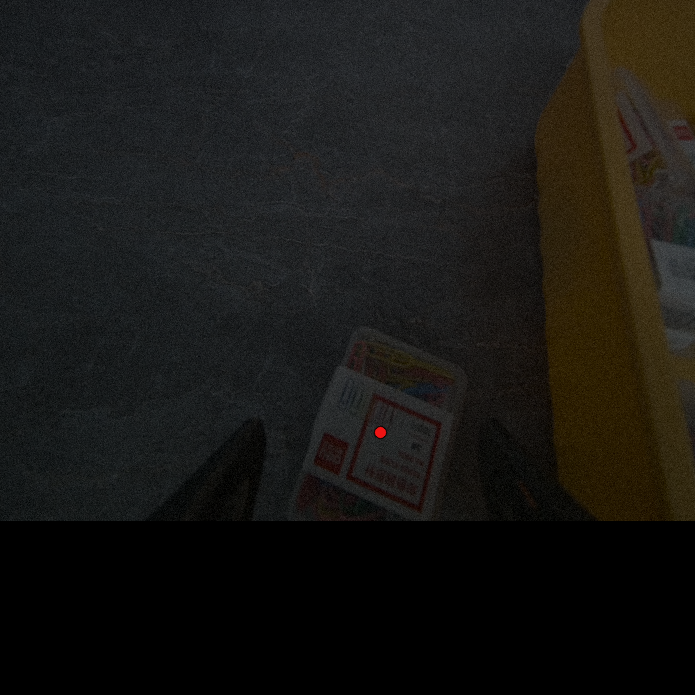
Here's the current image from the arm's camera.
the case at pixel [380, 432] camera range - 11.0cm
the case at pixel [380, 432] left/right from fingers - 0.3cm right
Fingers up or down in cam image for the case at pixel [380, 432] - Down
